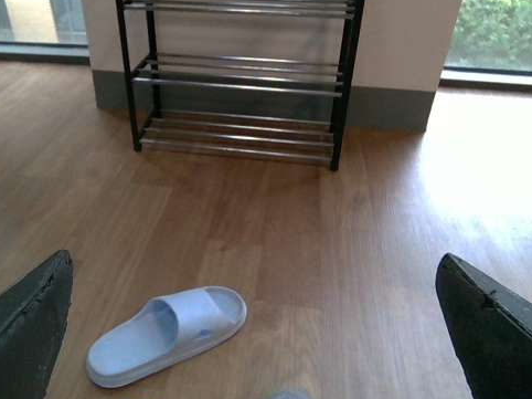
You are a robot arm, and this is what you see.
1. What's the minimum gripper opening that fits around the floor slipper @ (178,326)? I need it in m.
0.100m.
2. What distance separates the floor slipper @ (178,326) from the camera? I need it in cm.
63.4cm.
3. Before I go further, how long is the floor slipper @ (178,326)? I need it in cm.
24.6cm.
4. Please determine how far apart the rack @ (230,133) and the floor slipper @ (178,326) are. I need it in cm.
68.4cm.
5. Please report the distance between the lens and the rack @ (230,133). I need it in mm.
1229mm.
